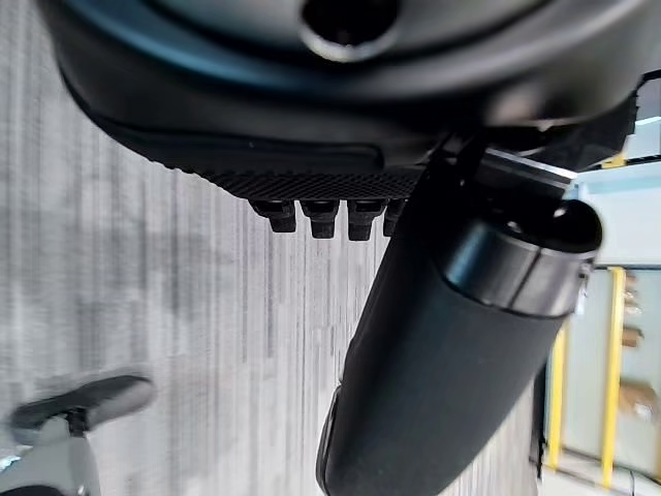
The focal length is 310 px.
What depth would a depth sensor at the camera report for the surface at column 360, row 433, in centimeters?
I'd estimate 8.2 centimeters.
For my depth test, please say which of the surface at column 365, row 367 and the surface at column 100, row 160 is the farther object.
The surface at column 100, row 160 is the more distant one.
The surface at column 481, row 402 vs the surface at column 189, row 360: is the first one nearer the camera? Yes or no?
yes
How distant is the surface at column 430, row 459 from the surface at column 481, row 402, in centimeters?
~2.2 centimeters
What's the distance between the surface at column 365, row 367 and the surface at column 482, row 424, in centimeters?
I'd say 2.9 centimeters.
Depth of the surface at column 482, row 424 from the viewer, in centimeters?
Around 7.2 centimeters.
Checking: how far is the surface at column 430, row 459 from my camera right now, in centimeters?
7.8 centimeters from the camera.
